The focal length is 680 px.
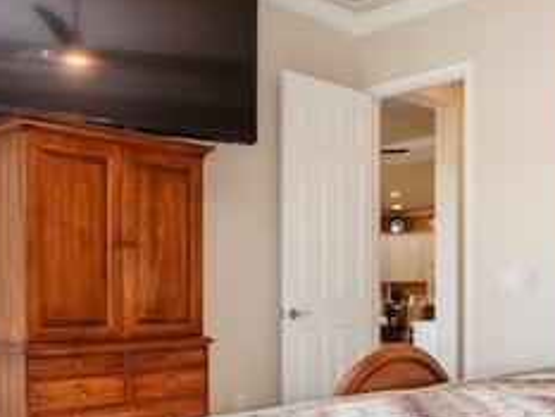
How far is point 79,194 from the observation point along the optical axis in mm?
3131

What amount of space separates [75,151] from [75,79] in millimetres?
396

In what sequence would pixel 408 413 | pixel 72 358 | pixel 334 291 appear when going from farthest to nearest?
pixel 334 291 → pixel 72 358 → pixel 408 413

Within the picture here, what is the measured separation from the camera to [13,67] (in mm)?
3219

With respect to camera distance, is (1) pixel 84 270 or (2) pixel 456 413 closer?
(2) pixel 456 413

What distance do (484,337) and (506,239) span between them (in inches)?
22.8

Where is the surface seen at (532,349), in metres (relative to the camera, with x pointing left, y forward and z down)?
(-1.41, 3.52, 0.77)

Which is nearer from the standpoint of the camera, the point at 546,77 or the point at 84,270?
the point at 84,270

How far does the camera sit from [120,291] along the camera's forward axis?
10.4 ft

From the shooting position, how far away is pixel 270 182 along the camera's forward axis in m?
4.37

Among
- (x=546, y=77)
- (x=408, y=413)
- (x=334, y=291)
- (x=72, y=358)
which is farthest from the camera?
(x=334, y=291)

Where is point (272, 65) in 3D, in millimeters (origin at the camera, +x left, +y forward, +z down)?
(-7, 4403, -858)

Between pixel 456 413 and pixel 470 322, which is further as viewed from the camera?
pixel 470 322

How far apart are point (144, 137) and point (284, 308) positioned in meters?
1.40

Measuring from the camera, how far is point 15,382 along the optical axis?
9.54ft

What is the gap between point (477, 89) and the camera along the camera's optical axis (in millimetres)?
4001

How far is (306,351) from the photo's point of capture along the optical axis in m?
4.15

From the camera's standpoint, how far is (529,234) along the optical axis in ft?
11.9

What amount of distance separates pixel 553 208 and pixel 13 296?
2640 millimetres

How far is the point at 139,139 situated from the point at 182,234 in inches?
18.9

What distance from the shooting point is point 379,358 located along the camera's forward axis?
211 centimetres

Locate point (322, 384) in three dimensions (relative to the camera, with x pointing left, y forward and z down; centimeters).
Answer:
(-30, 420, 111)

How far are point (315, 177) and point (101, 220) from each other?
1568 millimetres
